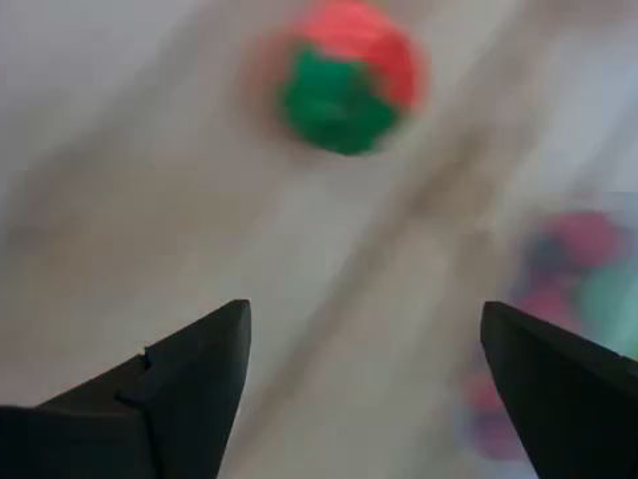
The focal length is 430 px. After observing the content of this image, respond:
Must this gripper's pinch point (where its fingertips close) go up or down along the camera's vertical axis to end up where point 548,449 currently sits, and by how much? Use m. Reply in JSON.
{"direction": "down", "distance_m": 0.019}

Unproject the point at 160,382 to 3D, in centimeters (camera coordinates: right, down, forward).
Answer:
(-2.4, 2.1, 6.4)

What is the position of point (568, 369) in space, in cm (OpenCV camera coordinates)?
(4.3, 2.3, 7.3)

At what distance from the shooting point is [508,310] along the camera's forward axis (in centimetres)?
9.7

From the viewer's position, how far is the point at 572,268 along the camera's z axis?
0.731ft

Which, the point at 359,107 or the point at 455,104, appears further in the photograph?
the point at 455,104

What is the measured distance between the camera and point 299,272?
0.538ft

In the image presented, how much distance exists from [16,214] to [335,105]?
0.09m

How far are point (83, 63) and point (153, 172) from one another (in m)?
0.03

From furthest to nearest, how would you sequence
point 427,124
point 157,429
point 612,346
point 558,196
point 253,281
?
point 558,196 > point 612,346 > point 427,124 > point 253,281 > point 157,429

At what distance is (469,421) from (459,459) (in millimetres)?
23

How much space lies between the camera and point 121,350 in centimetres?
13.9

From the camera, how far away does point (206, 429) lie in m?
0.08

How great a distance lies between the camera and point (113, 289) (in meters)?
0.13

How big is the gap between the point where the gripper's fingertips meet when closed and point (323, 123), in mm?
57

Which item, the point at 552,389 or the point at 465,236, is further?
the point at 465,236

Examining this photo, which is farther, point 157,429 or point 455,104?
point 455,104

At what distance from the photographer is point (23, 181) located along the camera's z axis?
11.8cm

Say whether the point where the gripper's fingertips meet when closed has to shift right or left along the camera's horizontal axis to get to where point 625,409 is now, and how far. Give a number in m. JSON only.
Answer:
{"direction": "right", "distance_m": 0.032}

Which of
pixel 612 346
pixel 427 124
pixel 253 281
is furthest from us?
pixel 612 346

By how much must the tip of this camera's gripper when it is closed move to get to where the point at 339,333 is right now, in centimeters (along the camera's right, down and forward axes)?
(-0.4, 1.9, 7.0)

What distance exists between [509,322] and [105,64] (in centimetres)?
12.4

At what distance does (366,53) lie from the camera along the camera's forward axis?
0.12 meters

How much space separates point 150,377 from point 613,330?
0.21 meters

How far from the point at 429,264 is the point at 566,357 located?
0.12 m

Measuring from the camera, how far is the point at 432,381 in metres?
0.21

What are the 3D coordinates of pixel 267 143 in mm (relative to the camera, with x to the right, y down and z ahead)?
(-17, -33, 148)
